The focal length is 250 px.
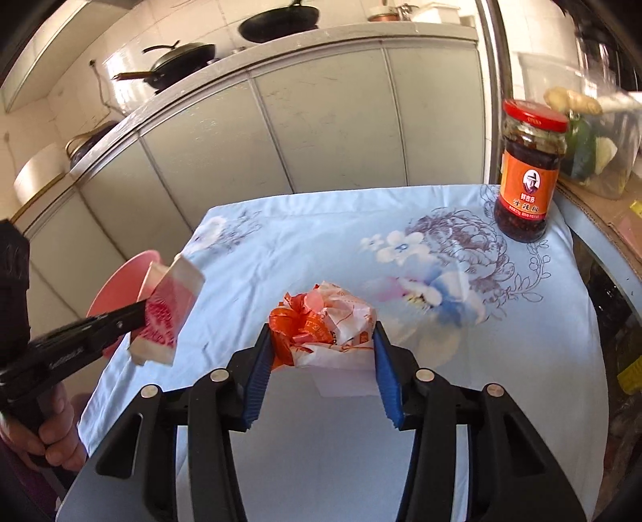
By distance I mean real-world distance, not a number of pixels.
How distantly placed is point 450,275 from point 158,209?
0.89 m

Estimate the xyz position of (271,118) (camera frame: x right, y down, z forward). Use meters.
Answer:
(-0.143, -0.420, 0.613)

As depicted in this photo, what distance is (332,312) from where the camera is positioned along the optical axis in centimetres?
11.0

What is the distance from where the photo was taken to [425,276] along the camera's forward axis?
0.675 feet

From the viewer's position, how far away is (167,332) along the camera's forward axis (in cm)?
14.5

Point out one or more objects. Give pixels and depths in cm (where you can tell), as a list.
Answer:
- red-lidded sauce jar (527, 172)
- pink bin (120, 281): 38.4 cm

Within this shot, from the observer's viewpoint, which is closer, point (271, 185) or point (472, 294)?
point (472, 294)

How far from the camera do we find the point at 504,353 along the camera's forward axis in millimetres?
136

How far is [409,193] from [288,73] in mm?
544

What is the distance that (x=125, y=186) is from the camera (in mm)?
629

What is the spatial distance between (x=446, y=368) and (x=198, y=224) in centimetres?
86.2

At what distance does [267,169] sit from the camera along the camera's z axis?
718 mm

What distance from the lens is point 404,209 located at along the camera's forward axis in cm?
26.5

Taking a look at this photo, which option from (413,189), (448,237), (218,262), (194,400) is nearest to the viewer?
(194,400)

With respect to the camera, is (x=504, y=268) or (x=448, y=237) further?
(x=448, y=237)

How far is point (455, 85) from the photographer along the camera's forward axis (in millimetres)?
573

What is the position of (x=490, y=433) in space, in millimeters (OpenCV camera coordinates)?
(48, 48, 45)

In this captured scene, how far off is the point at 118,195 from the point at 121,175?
0.09 m
